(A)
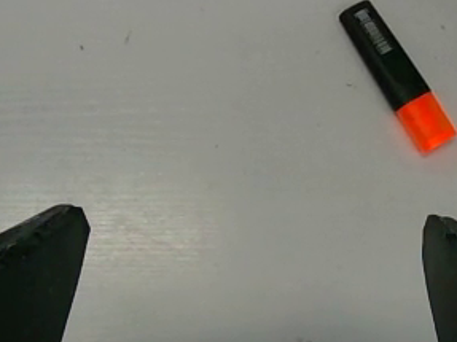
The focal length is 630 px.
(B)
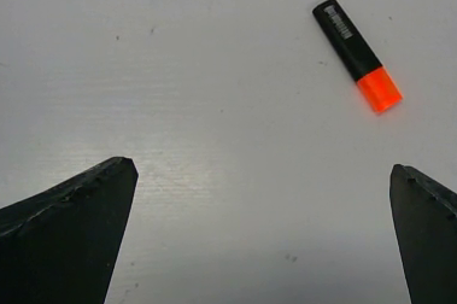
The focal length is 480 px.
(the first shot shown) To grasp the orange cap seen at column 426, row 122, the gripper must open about 2.6 centimeters.
